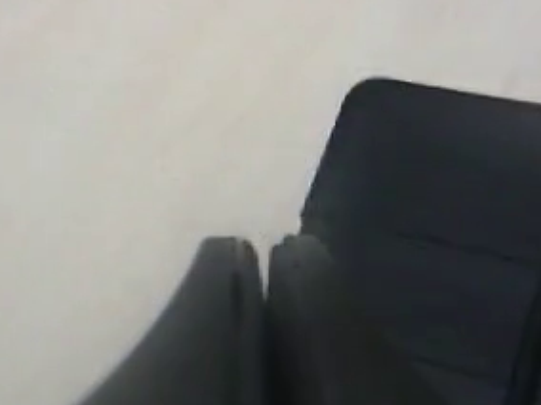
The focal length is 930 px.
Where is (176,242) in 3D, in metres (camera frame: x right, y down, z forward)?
(-0.041, 0.017, 0.409)

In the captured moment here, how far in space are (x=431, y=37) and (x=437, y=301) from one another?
177 millimetres

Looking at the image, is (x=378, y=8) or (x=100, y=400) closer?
(x=100, y=400)

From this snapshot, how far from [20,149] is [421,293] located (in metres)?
0.253

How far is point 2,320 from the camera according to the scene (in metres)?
0.413

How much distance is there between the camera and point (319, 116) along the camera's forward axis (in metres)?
0.422

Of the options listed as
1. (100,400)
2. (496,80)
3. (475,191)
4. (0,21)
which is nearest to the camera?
(100,400)

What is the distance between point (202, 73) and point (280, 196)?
0.298 ft

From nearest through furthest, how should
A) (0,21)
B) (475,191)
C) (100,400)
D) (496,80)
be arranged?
(100,400)
(475,191)
(496,80)
(0,21)

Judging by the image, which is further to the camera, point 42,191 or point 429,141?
point 42,191

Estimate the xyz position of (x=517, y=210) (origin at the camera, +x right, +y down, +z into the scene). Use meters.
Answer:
(0.077, 0.002, 0.294)

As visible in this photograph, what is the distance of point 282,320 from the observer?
3.77 inches

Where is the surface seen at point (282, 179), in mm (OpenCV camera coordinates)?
(5, -10, 409)

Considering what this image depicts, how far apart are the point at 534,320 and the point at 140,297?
18.0cm

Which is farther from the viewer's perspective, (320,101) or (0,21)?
(0,21)

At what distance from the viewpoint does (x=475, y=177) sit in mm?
305

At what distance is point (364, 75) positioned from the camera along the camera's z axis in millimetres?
426

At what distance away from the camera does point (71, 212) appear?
436 millimetres

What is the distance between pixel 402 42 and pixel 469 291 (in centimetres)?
17.7

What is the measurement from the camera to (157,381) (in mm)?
81

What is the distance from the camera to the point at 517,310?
277mm

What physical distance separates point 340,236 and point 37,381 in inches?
6.12

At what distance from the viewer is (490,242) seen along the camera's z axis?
0.291 metres
